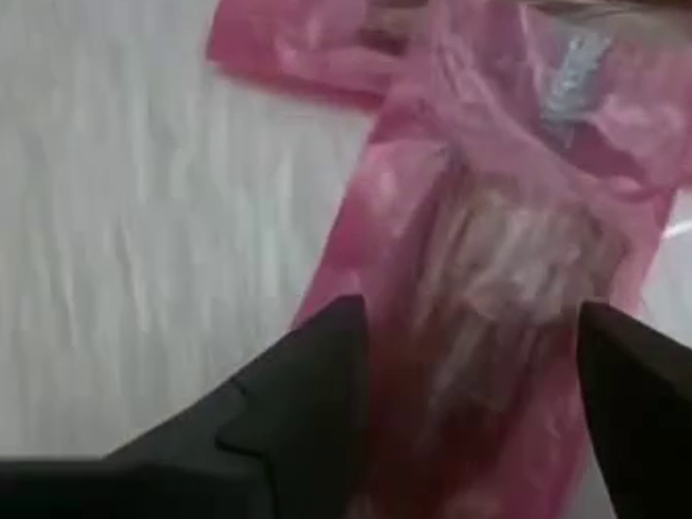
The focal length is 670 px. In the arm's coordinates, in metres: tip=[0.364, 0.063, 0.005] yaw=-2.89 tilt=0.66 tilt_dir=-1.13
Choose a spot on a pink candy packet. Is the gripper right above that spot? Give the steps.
Pink candy packet: at (505, 256)
Where the gripper would land: (478, 323)
Error right in the picture ≈ 0.005 m
Error up in the picture ≈ 0.011 m
Picture right, in the arm's axes = (cos(yaw), sin(yaw)) = (cos(-2.89), sin(-2.89)) = (-0.969, -0.249)
Picture up, in the arm's axes = (-sin(yaw), cos(yaw)) = (0.249, -0.969)
Move = error right × picture right + error up × picture up = 0.005 × (-0.969, -0.249) + 0.011 × (0.249, -0.969) = (-0.002, -0.012) m
New position = tip + move = (0.364, 0.063) + (-0.002, -0.012) = (0.362, 0.051) m
Length of the move = √((-0.002)² + (-0.012)²) = 0.012 m
Lined up (within 0.02 m)? 0.012 < 0.02, so yes
